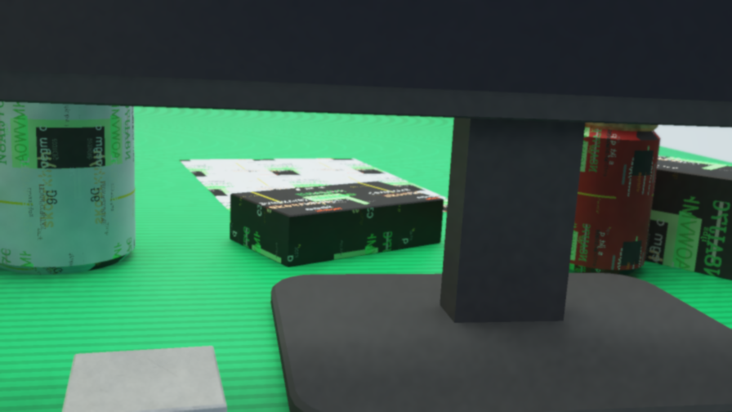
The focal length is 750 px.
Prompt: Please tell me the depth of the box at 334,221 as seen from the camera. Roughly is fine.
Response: about 477 mm

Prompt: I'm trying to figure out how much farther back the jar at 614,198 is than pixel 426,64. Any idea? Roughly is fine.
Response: about 148 mm

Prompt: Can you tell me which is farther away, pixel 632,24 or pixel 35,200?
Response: pixel 35,200

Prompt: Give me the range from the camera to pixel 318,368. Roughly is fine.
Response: about 297 mm

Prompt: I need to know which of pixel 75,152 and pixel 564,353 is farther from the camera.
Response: pixel 75,152

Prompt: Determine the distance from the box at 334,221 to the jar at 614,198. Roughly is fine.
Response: about 174 mm

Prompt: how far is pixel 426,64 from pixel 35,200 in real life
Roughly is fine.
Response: about 233 mm

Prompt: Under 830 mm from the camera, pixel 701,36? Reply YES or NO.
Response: YES

